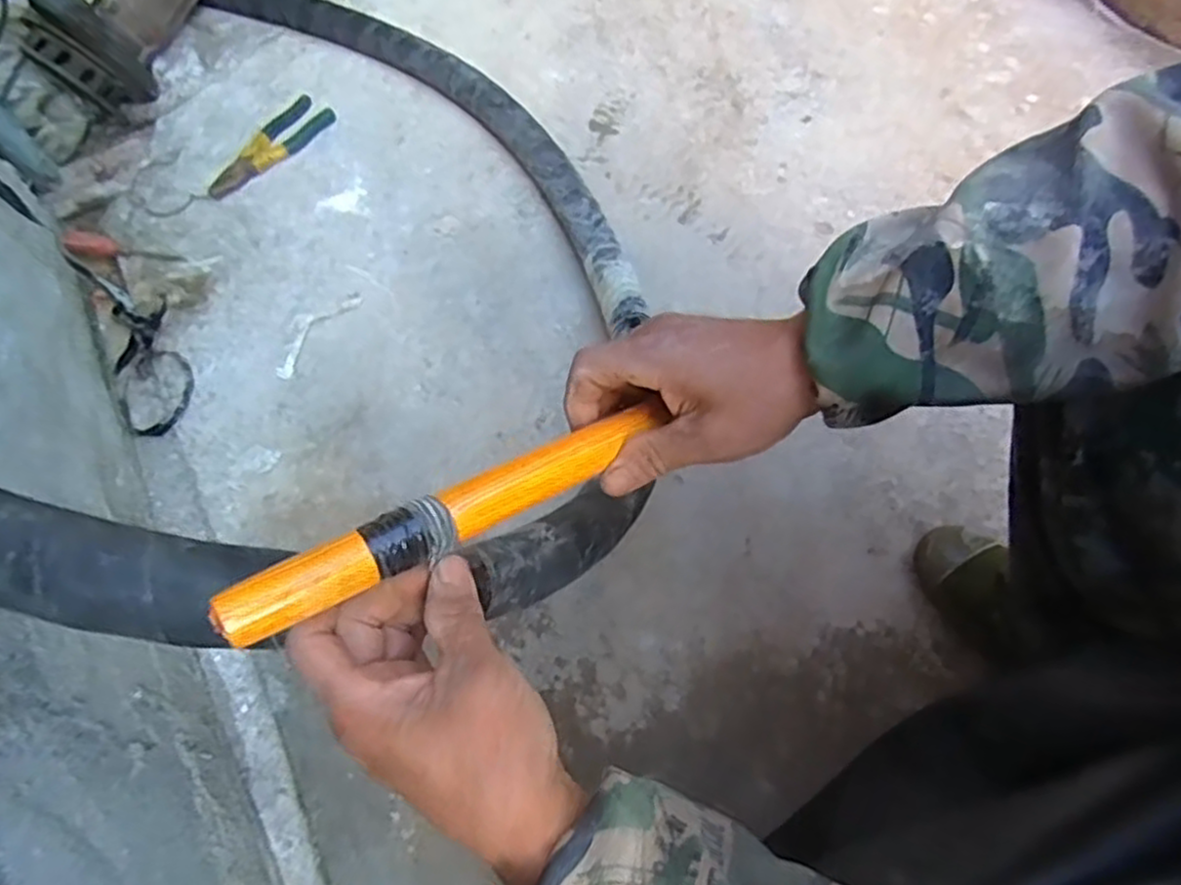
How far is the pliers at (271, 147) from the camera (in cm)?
96.7
